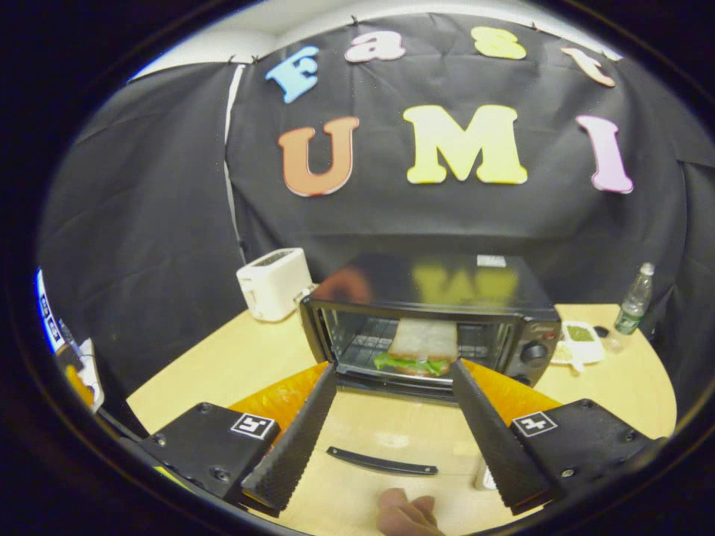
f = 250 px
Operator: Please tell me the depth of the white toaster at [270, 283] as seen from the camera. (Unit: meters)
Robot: 0.633
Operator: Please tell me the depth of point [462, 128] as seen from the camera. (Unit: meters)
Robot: 0.568
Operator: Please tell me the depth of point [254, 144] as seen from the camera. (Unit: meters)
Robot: 0.697
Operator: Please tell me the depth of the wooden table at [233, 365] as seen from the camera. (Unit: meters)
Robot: 0.505
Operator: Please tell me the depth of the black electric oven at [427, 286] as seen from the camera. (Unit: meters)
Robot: 0.347
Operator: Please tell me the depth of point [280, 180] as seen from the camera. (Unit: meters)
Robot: 0.758
